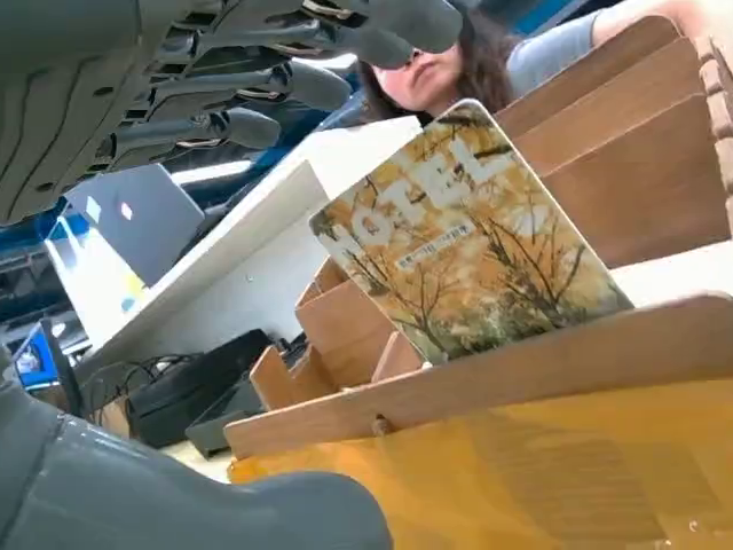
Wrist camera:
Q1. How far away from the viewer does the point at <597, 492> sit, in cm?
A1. 11.2

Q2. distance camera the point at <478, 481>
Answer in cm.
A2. 13.3

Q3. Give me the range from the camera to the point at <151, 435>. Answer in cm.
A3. 78.3

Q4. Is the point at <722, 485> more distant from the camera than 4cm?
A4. Yes.

